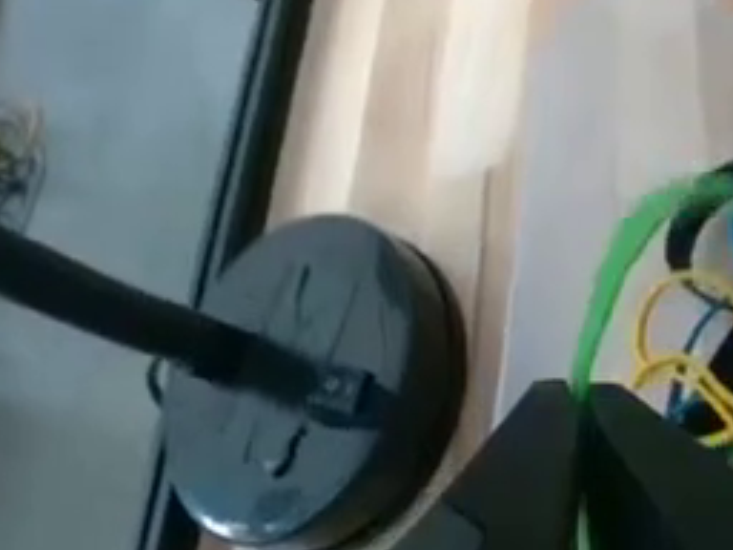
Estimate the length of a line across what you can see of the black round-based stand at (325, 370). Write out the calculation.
True size ≈ 11.5 cm
Edge pixels: (253, 545), (383, 233)
Apparent size = √((383 - 253)² + (545 - 233)²) = 338 px
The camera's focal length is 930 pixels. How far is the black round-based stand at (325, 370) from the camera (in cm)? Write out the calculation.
Distance from the camera = focal length · true size / apparent size = 930 · 11.5 / 338 = 31.6 cm
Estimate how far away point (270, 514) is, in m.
0.312
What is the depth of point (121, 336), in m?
0.322
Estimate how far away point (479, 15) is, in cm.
39.4
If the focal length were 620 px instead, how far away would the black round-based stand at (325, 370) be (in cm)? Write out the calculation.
Distance from the camera = focal length · true size / apparent size = 620 · 11.5 / 338 = 21.1 cm
